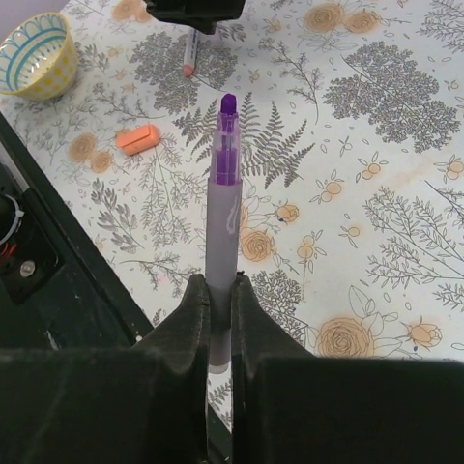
Prompt: The grey-purple pen — how wide is it in reality? Report lengths in inches. Return JSON.
Response: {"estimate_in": 0.4}

Prompt: Looking at this photo, what's the depth of the grey-purple pen? Report lengths in inches. Return JSON.
Response: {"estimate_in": 4.5}

Prompt: I'm curious how long the grey-purple pen is. Report lengths in inches. Return JSON.
Response: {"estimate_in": 3.7}

